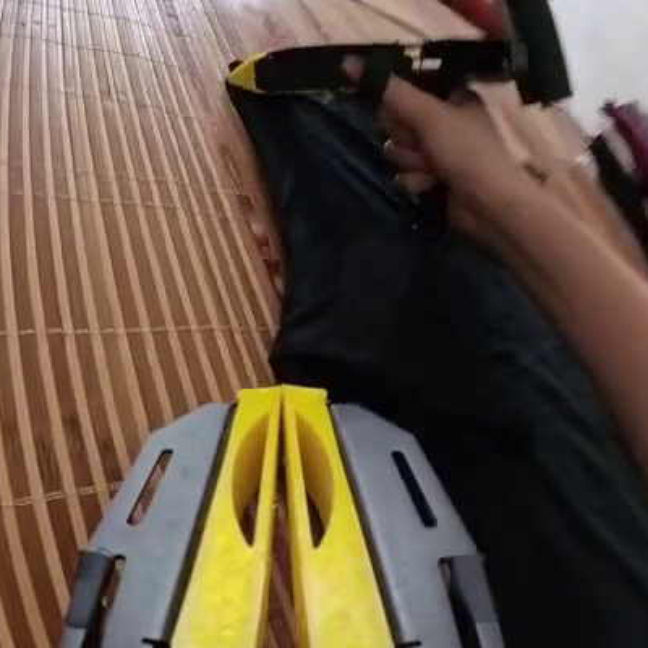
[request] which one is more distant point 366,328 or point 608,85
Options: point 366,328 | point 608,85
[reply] point 608,85
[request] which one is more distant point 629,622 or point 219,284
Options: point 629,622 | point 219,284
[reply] point 629,622
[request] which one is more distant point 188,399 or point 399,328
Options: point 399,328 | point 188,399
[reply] point 399,328
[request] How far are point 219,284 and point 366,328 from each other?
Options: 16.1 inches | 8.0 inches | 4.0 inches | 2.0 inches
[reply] 4.0 inches
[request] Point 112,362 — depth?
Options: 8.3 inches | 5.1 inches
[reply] 8.3 inches
